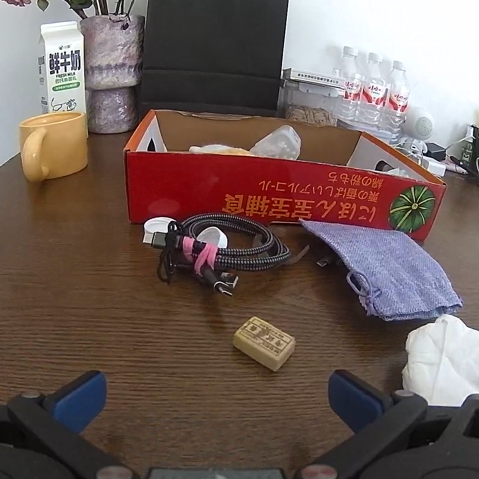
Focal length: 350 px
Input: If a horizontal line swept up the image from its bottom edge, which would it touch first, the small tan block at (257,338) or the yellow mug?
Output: The small tan block.
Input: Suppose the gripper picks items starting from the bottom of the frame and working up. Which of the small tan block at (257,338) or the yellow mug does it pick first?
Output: The small tan block.
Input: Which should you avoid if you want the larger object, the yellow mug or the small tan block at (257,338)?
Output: The small tan block.
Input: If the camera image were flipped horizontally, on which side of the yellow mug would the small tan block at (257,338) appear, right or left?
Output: Left.
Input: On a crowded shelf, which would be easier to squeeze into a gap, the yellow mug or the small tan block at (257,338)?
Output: The small tan block.
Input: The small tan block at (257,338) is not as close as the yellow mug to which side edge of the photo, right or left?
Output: Left.
